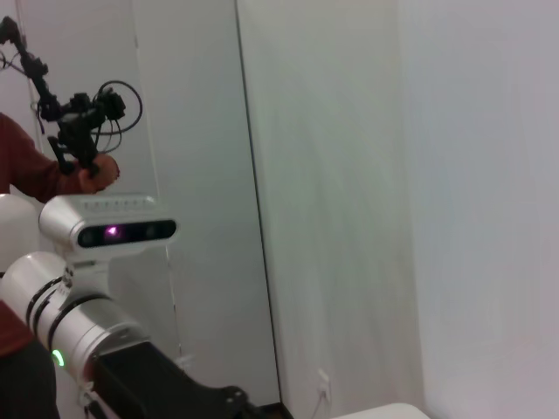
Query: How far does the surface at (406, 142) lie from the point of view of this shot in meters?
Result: 0.75 m
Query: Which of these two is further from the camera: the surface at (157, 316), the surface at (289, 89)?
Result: The surface at (157, 316)
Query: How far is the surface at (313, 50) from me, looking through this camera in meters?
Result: 1.46 m
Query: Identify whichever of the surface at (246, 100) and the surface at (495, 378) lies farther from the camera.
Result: The surface at (246, 100)
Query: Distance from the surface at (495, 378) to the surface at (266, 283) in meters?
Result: 1.58 m
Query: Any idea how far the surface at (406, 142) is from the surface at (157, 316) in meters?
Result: 1.63 m
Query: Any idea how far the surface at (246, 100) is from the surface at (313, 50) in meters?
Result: 0.66 m
